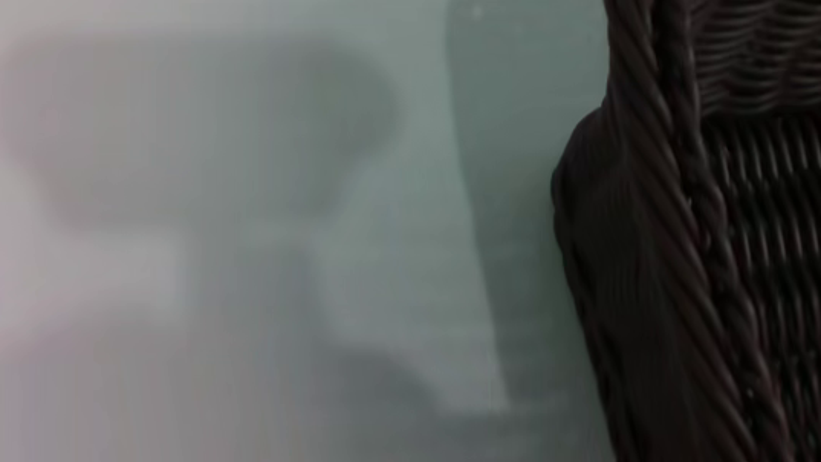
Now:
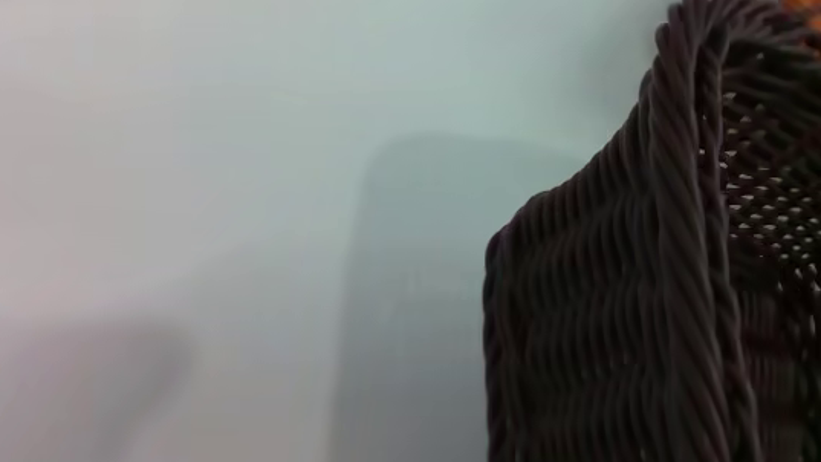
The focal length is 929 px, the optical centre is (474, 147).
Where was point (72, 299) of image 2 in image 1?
out of view
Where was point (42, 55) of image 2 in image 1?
out of view
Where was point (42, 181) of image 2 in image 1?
out of view
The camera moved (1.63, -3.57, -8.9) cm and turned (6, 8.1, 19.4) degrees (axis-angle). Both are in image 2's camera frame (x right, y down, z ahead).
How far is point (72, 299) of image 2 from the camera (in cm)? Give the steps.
Same point in image 1: out of view, so can't triangulate
Estimated depth ≈ 37.4 cm
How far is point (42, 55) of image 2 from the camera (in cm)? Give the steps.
Same point in image 1: out of view, so can't triangulate
Estimated depth ≈ 42.5 cm
